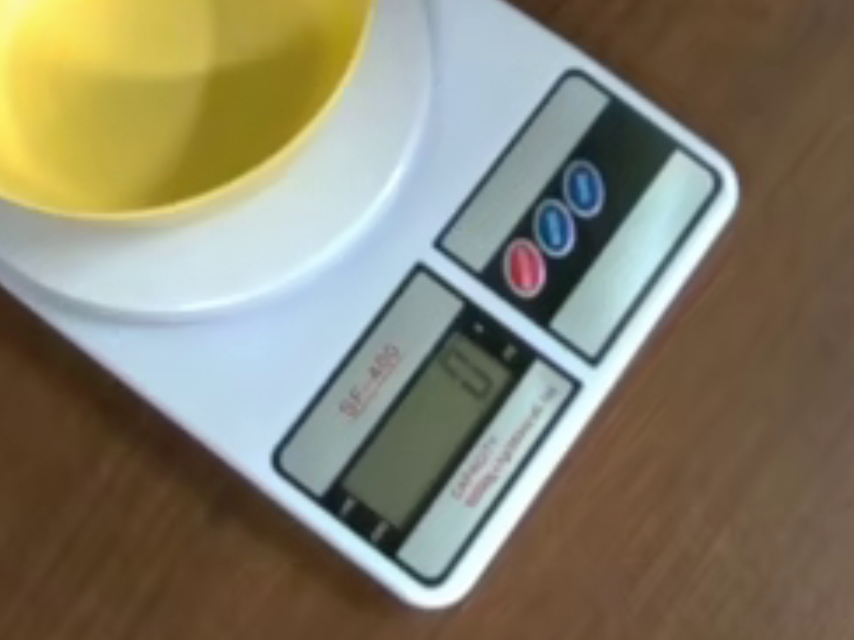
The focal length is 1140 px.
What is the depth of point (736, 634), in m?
0.306
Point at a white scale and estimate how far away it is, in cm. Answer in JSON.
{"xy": [379, 326], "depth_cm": 30.9}
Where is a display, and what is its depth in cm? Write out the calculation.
Pixel: (456, 393)
Edge pixels: (370, 505), (486, 351)
Size in the image = √((486 - 370)² + (505 - 351)²) = 193 px
Actual size ≈ 5.1 cm
Distance = focal length × actual size / size in the image = 1140 × 5.1 / 193 = 30.1 cm
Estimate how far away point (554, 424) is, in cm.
30.8
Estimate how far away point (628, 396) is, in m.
0.325
